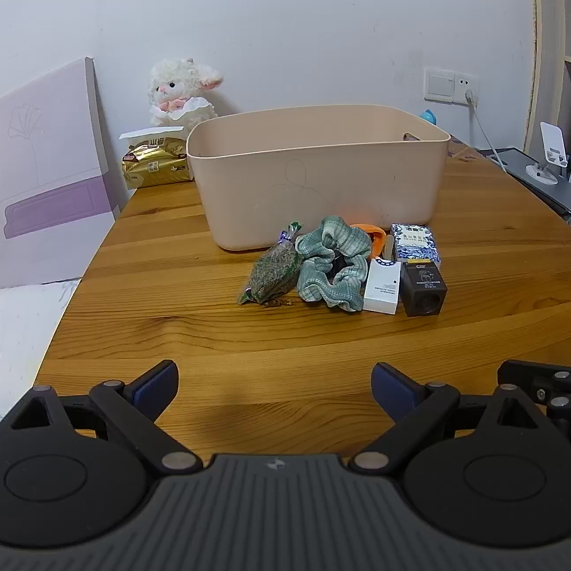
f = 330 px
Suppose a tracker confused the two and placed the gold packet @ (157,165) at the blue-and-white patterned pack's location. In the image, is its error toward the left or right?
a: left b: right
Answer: b
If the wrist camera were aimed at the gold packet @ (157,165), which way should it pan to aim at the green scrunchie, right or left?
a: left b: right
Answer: b
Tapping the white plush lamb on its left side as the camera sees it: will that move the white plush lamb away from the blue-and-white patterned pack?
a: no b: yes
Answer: a
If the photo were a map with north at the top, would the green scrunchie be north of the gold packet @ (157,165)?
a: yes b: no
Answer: b
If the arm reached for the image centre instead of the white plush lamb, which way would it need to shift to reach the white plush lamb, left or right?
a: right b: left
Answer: b
